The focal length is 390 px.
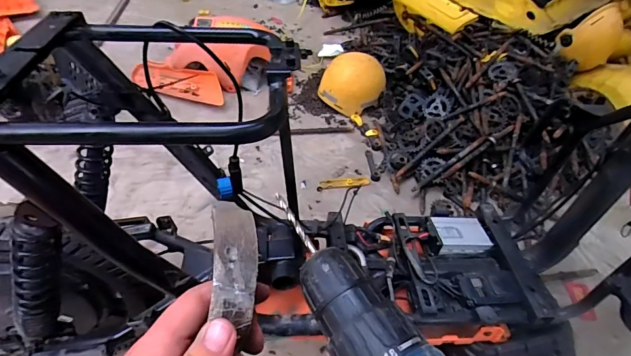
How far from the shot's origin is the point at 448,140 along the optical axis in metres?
1.213

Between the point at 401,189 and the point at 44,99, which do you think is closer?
the point at 44,99

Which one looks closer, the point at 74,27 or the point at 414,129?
the point at 74,27

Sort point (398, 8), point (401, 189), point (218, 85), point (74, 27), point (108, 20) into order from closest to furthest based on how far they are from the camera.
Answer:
point (74, 27) < point (401, 189) < point (218, 85) < point (398, 8) < point (108, 20)

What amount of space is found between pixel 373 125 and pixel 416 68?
0.798 feet

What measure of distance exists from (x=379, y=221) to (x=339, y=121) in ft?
2.218

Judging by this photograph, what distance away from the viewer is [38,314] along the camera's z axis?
1.553 feet

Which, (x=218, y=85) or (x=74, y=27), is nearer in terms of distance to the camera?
(x=74, y=27)

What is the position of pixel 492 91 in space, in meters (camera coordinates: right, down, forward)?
(0.572, -0.278, 1.246)

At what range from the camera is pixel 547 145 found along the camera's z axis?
116.8 cm

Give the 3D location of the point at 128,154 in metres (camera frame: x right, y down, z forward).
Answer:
(-0.560, -0.070, 1.159)

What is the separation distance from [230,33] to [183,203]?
69.5 cm

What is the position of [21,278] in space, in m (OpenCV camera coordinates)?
(-0.333, 0.113, 0.438)

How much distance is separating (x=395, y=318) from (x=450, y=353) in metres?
0.572

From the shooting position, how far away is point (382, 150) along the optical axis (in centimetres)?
125.1

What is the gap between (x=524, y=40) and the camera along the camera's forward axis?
1407mm

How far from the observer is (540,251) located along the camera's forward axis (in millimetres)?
670

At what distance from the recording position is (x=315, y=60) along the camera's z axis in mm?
1587

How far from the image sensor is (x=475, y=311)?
591mm

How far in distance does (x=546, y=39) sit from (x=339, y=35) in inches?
32.86

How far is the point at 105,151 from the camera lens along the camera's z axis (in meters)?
0.589

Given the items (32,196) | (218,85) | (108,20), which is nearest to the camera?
(32,196)

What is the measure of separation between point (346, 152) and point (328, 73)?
28.8 cm
